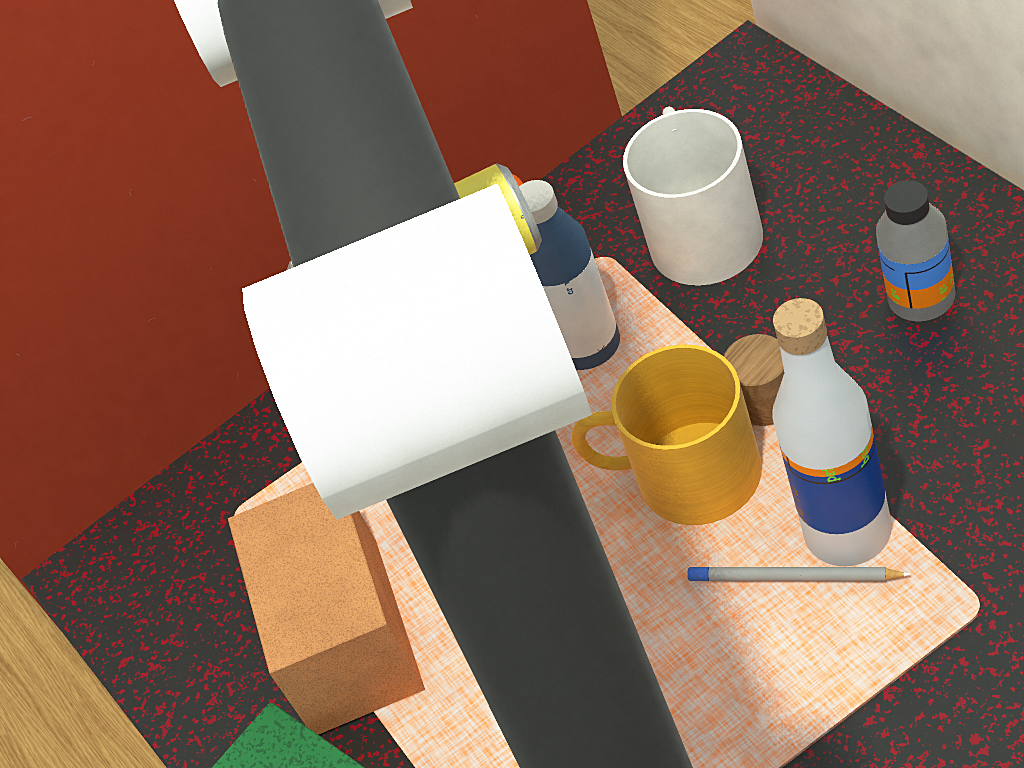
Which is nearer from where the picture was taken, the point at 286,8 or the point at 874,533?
the point at 286,8

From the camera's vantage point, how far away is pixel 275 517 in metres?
1.399

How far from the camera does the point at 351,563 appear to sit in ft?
4.457

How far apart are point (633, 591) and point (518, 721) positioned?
1.968ft

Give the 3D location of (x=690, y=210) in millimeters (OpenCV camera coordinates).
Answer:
(131, -127, 1485)

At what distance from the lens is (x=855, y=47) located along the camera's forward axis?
1628 millimetres

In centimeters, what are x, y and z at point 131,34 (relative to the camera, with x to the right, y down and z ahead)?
(-31.9, -29.3, 169.4)

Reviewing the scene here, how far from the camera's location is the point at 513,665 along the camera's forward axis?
2.539 ft

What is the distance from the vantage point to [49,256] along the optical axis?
5.794 feet

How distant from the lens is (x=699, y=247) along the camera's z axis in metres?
1.516

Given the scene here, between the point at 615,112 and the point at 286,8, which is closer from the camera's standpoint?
the point at 286,8

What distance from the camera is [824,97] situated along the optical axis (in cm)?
163.8

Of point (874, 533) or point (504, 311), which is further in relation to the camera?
point (874, 533)

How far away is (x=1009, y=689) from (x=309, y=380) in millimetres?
747

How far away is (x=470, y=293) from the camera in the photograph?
671mm

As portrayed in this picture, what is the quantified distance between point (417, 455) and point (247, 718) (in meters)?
0.778

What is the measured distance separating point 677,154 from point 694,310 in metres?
0.123
